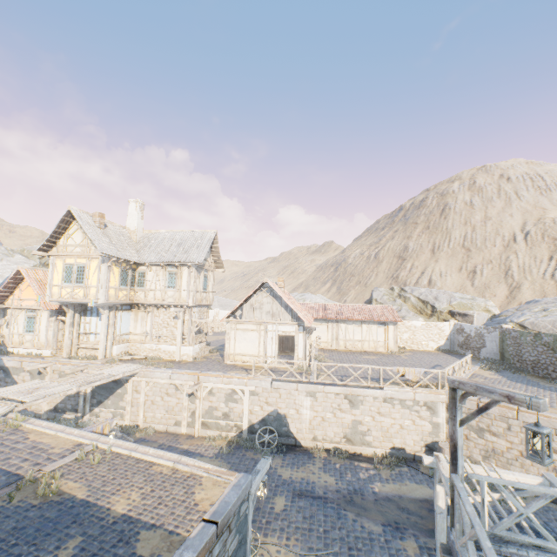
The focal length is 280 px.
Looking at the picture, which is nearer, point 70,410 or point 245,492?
point 245,492

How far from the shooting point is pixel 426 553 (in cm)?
877

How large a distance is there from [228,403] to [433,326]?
2349cm

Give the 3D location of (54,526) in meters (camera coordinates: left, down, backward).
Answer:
(4.31, 4.76, -5.36)

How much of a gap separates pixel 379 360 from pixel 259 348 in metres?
10.2

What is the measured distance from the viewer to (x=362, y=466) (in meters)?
13.3

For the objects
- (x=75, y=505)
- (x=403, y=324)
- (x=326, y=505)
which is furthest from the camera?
(x=403, y=324)

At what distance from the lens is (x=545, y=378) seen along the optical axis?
61.2ft

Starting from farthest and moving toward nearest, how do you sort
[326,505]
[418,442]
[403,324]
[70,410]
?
[403,324], [70,410], [418,442], [326,505]

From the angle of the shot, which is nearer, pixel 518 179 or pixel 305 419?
pixel 305 419

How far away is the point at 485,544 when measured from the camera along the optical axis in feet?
12.6

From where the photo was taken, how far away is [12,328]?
68.1 feet

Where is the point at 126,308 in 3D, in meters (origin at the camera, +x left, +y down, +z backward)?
(11.36, 2.25, -20.83)

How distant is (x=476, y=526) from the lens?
4160 mm

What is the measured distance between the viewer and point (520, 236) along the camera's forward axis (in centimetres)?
5522

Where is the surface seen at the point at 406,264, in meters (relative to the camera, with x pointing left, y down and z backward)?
(-29.34, -3.28, -63.66)

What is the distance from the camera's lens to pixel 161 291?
805 inches

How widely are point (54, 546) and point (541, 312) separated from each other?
32.4 metres

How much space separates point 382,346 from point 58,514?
2579cm

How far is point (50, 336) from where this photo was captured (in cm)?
2022

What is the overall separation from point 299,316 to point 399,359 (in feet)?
35.8

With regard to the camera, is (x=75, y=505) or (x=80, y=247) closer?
(x=75, y=505)

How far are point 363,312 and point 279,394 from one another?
620 inches
